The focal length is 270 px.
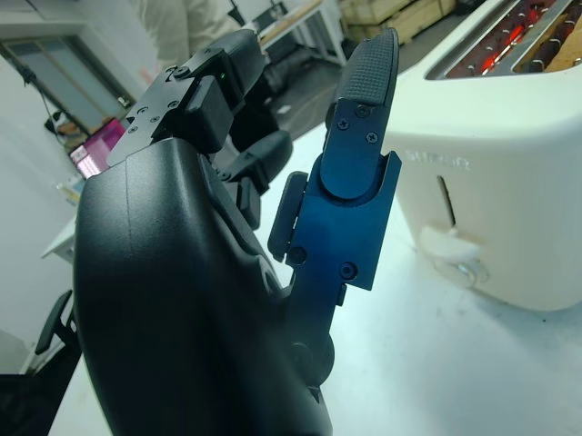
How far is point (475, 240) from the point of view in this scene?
153 mm

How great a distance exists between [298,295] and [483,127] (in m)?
0.105

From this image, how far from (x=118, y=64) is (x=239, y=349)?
4117 mm

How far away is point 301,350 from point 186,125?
0.245ft

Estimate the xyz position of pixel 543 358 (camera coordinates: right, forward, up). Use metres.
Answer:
(0.156, 0.157, -0.089)

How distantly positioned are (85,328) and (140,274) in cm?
1.5

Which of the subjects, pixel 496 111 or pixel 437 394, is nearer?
pixel 496 111

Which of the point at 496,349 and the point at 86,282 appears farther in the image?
the point at 496,349

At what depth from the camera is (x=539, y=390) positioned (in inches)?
5.82

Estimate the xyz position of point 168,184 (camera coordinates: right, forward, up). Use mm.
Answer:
(-27, 63, 6)

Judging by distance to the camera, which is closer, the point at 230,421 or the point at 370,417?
the point at 230,421

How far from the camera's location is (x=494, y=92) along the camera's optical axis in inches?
4.75

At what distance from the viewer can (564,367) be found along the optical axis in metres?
0.148

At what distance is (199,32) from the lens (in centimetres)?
102.1

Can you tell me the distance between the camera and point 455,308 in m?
0.203

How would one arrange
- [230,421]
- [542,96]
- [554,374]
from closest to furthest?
[230,421], [542,96], [554,374]

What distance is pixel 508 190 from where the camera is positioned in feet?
0.383

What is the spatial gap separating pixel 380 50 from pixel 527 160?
7.3 cm

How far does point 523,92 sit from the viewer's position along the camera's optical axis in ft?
0.364

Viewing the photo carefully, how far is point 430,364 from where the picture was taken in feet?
0.613

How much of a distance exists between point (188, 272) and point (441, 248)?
0.160 meters

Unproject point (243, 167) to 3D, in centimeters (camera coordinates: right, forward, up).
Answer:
(-2.6, 17.0, 2.7)

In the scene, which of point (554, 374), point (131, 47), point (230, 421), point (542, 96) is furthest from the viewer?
point (131, 47)
